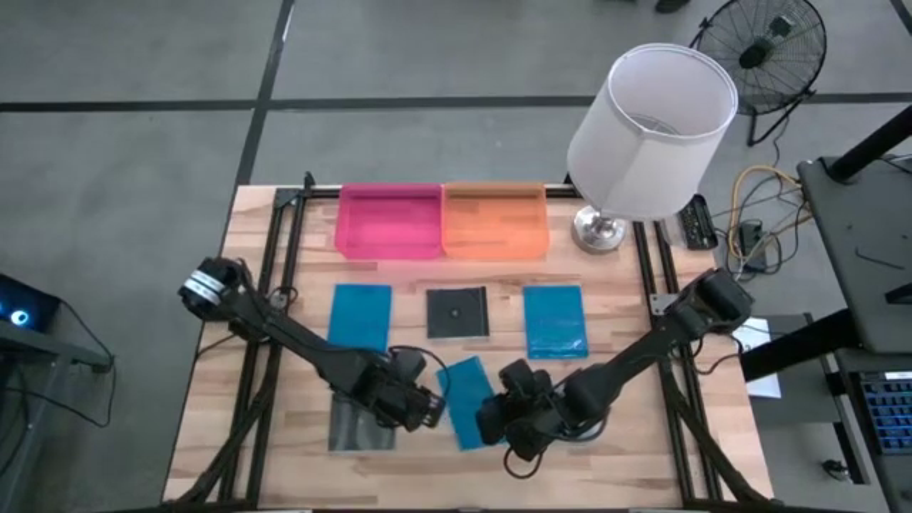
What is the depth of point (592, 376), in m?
0.680
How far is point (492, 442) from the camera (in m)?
0.758
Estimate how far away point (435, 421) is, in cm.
79.3
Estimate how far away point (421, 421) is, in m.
0.797
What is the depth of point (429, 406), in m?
0.799
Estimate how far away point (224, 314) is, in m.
0.652
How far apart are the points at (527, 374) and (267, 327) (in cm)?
43.8
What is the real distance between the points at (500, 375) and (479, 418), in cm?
7.9
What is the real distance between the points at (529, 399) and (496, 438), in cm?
8.5
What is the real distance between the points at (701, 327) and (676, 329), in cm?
3.3
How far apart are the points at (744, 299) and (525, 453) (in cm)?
39.1
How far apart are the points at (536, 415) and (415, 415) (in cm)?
19.0
